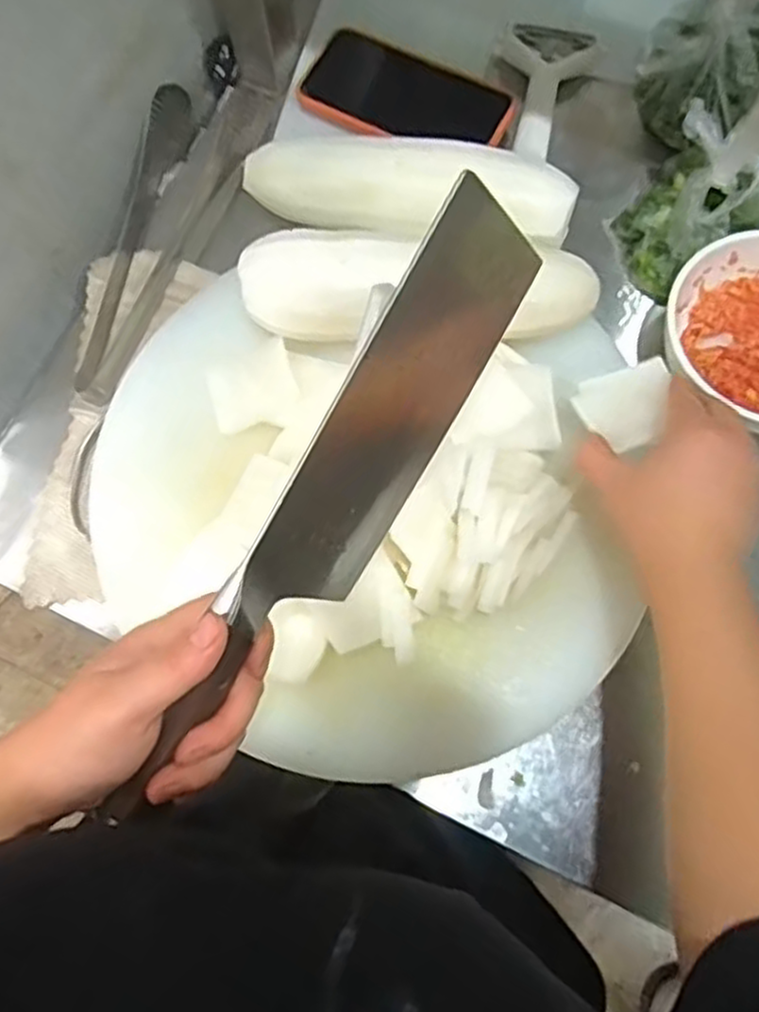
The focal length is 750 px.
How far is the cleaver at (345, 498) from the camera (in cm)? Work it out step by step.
Endpoints: (481, 180), (109, 824)
Real span ≈ 33.2 cm
Span in the image = sqrt((481 - 109)^2 + (824 - 180)^2) = 744 px
Depth = focal length * real span / span in the image = 750 * 33.2 / 744 = 33.5 cm
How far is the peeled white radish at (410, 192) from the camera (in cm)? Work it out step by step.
Endpoints: (242, 177), (578, 196)
Real span ≈ 24.8 cm
Span in the image = sqrt((578 - 242)^2 + (196 - 177)^2) = 337 px
Depth = focal length * real span / span in the image = 750 * 24.8 / 337 = 55.2 cm
